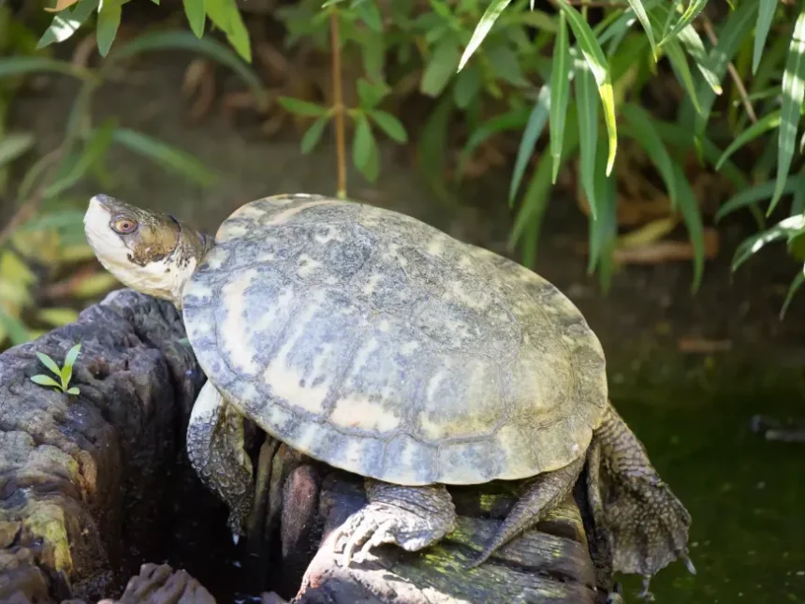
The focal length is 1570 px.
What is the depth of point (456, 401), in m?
0.626
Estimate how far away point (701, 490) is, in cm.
83.8
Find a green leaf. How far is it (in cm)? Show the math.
Position in the image: (559, 94)
Opposite edges: (553, 183), (563, 13)
Size in the image = √((563 - 553)² + (183 - 13)²) = 170 px
Physical size ≈ 7.2 cm
Depth = focal length × physical size / size in the image = 1570 × 7.2 / 170 = 66.5 cm
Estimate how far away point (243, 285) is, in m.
0.669
